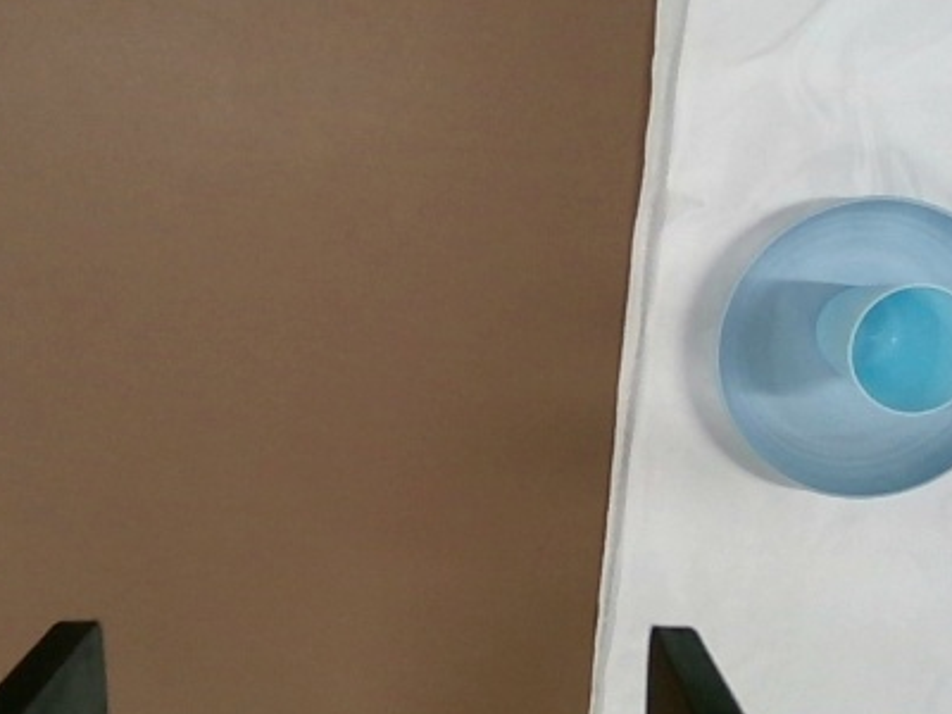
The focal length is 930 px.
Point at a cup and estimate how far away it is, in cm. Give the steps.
Location: (912, 346)
Endpoints: (900, 286), (900, 412)
Apparent size = 412 - 286 = 126 px
Actual size ~ 8.0 cm
Distance from the camera = focal length * actual size / apparent size = 930 * 8.0 / 126 = 59.0 cm
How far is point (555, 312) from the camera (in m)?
0.619
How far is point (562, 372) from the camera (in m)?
0.625
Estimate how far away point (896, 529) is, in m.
0.632
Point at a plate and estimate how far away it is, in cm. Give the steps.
Location: (779, 398)
Endpoints: (872, 198), (872, 496)
Apparent size = 496 - 198 = 298 px
Actual size ~ 19.8 cm
Distance from the camera = focal length * actual size / apparent size = 930 * 19.8 / 298 = 61.8 cm
